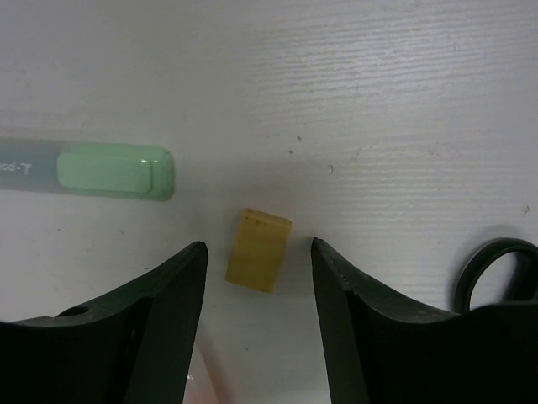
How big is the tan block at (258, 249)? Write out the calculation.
Real size ~ 3.4 cm
Edges: (248, 286), (268, 214)
Apparent size = sqrt((268 - 248)**2 + (286 - 214)**2) = 75 px
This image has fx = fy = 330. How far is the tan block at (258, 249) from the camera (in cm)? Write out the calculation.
Depth = focal length * real size / apparent size = 330 * 3.4 / 75 = 15.0 cm
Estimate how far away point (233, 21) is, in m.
0.14
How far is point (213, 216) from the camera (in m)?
0.15
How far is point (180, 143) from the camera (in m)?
0.15
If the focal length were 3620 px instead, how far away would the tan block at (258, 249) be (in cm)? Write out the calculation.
Depth = focal length * real size / apparent size = 3620 * 3.4 / 75 = 164.1 cm
